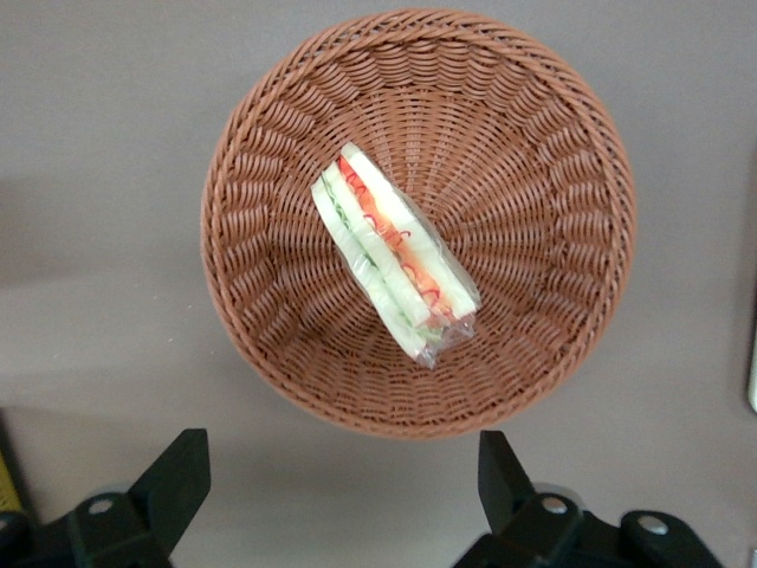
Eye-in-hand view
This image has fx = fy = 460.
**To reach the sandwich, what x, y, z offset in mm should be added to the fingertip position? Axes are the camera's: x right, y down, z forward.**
19, -74, 107

